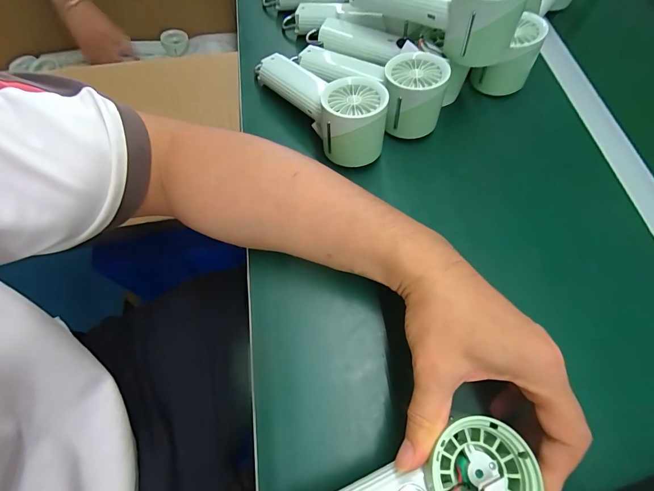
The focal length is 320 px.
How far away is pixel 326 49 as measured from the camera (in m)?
0.38

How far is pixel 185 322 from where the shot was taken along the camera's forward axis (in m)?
0.43

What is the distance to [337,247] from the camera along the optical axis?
0.23 metres

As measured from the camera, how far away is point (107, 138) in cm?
22.2

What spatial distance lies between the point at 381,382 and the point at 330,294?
0.08m

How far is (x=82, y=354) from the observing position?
0.26m

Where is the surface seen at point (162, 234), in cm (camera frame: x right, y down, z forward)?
(-41.6, -2.7, 80.2)

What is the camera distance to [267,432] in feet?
0.81

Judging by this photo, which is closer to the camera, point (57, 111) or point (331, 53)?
point (57, 111)

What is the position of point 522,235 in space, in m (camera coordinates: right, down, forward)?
(0.234, -0.012, 0.380)

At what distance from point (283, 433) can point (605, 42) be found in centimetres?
123.1

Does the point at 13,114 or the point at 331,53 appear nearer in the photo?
the point at 13,114

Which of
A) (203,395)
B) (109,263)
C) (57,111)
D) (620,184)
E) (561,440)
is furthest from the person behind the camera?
(109,263)

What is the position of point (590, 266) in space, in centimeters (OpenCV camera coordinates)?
(29.4, 2.4, 35.4)

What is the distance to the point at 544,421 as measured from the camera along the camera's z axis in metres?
0.18

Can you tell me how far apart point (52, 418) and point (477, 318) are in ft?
1.09

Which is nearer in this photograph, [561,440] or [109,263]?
[561,440]

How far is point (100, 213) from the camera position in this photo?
22.4 centimetres

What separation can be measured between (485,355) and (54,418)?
328 millimetres

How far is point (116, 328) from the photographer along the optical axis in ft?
1.35

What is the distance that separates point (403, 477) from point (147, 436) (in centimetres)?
31.5

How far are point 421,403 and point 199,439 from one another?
30.4cm

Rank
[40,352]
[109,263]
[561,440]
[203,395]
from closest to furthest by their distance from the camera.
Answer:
[561,440] → [40,352] → [203,395] → [109,263]
